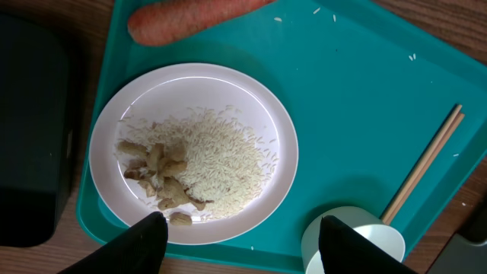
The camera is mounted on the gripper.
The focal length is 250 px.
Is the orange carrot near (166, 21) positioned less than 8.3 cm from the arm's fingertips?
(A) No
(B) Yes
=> A
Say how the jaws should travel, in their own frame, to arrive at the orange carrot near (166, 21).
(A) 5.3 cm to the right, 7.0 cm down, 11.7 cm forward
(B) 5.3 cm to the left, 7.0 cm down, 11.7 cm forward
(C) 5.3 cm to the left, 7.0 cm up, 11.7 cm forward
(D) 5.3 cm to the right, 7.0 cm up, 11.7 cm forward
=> C
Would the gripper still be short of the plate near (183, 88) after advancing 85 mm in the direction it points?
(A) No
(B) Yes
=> B
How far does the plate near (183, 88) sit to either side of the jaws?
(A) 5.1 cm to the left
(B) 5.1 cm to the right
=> A
